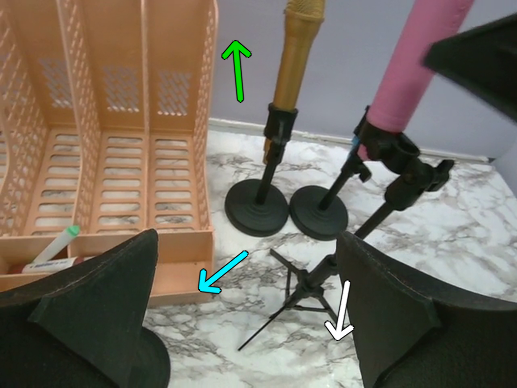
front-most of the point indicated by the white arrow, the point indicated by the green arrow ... The point indicated by the white arrow.
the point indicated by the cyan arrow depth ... 44.5 cm.
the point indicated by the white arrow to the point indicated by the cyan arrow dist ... 20.9 cm.
